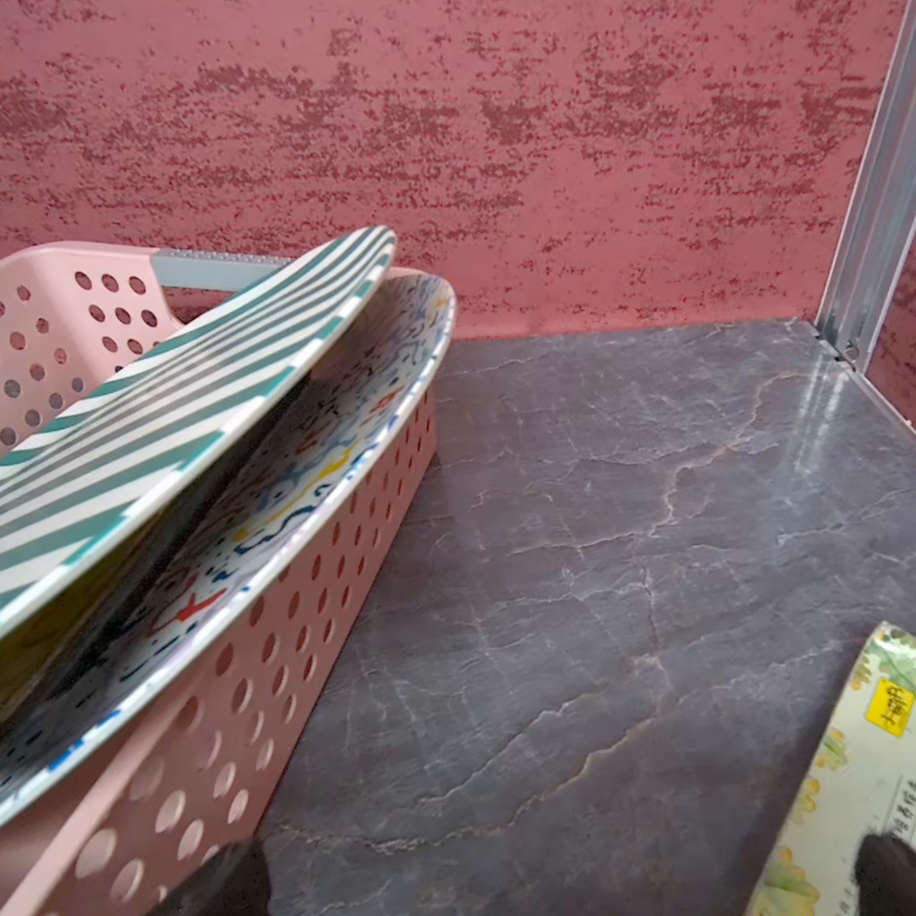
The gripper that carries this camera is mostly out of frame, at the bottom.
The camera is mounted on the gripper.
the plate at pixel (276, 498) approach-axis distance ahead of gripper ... 68 millimetres
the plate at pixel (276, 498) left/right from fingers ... left 65 millimetres
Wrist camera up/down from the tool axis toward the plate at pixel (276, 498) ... up
